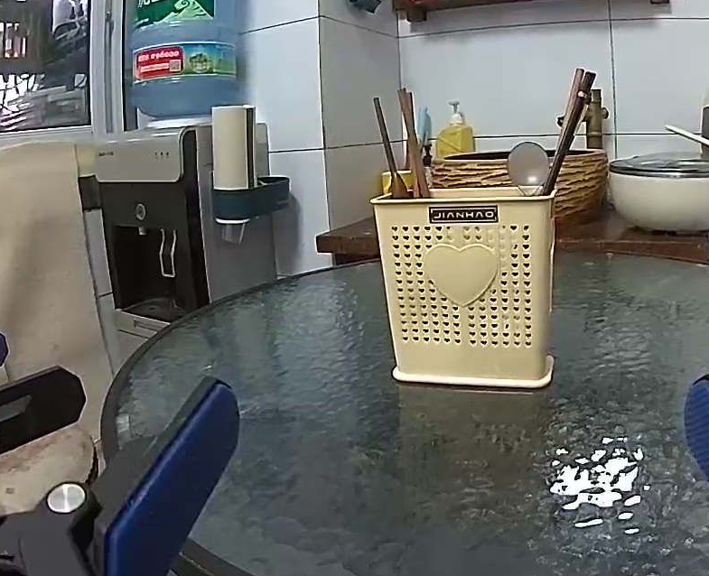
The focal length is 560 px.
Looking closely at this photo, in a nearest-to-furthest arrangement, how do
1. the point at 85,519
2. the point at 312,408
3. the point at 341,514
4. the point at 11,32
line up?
the point at 85,519, the point at 341,514, the point at 312,408, the point at 11,32

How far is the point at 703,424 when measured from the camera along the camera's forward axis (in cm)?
9.9

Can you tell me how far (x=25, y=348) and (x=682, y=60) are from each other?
1.696 m

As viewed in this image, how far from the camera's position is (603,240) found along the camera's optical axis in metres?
0.912

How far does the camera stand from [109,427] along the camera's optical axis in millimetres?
422

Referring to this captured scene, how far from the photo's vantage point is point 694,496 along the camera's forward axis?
0.861ft

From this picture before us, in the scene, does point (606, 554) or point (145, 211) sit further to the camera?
point (145, 211)

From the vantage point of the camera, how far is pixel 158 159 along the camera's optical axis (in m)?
1.077

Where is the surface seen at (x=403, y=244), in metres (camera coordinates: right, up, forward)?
(0.038, 0.034, 0.436)

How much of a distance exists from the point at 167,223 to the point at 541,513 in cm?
100.9

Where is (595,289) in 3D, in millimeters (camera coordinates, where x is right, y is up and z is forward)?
(308, -6, 668)

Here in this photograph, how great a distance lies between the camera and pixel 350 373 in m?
0.504

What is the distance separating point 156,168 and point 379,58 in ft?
2.191

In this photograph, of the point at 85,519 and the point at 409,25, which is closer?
the point at 85,519

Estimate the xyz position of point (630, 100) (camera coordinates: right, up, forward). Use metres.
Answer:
(0.681, 0.462, 1.203)

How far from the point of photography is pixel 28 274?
1.095 meters

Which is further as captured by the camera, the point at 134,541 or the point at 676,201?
the point at 676,201

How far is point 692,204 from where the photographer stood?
2.693ft

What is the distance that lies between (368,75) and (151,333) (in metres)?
0.832

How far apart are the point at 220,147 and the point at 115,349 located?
0.601m

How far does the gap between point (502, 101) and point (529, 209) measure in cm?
110.6

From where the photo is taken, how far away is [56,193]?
1.144 m

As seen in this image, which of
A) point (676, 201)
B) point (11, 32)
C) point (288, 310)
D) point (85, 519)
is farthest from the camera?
point (11, 32)
